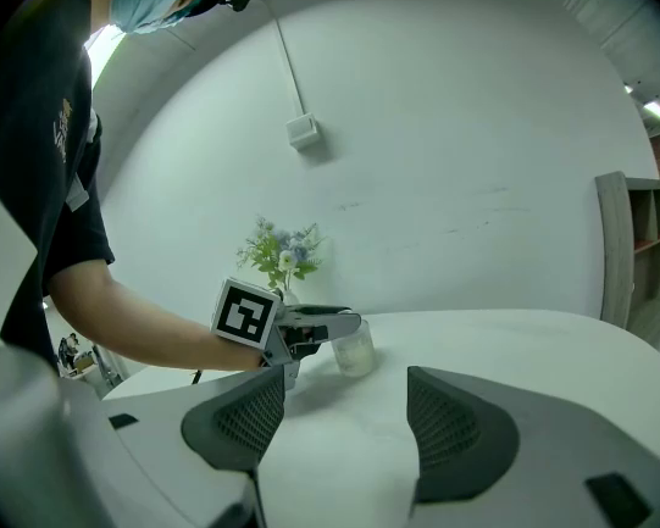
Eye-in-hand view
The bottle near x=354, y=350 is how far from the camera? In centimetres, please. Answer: Around 27.9 centimetres
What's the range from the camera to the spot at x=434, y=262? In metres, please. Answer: Around 0.478 metres
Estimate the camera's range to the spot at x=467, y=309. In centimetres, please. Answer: Around 45.9 centimetres
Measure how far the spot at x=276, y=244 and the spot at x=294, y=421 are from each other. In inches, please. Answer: Around 15.3 inches
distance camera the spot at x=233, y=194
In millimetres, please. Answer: Around 638 millimetres
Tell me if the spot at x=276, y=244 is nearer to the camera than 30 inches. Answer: Yes
